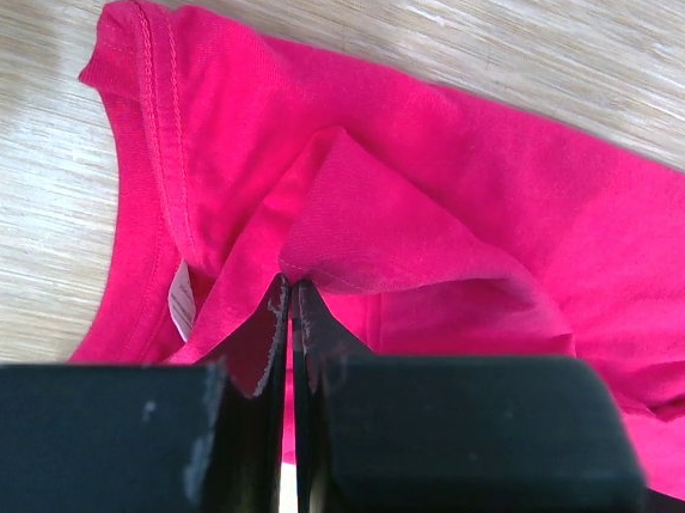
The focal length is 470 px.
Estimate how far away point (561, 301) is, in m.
0.222
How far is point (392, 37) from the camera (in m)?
0.166
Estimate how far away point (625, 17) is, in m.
0.170
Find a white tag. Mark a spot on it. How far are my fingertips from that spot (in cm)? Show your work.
Where the fingertips would meet: at (293, 286), depth ≈ 14.9 cm
White tag: at (181, 294), depth ≈ 18.2 cm
Ahead = object depth - fingertip depth = 18.2 - 14.9 = 3.3 cm
Right of the fingertips ≈ -4.4 cm
Down from the fingertips ≈ 0.7 cm
Straight-line distance = √(ahead² + right² + down²) = √(3.3² + (-4.4)² + 0.7²) = 5.5 cm
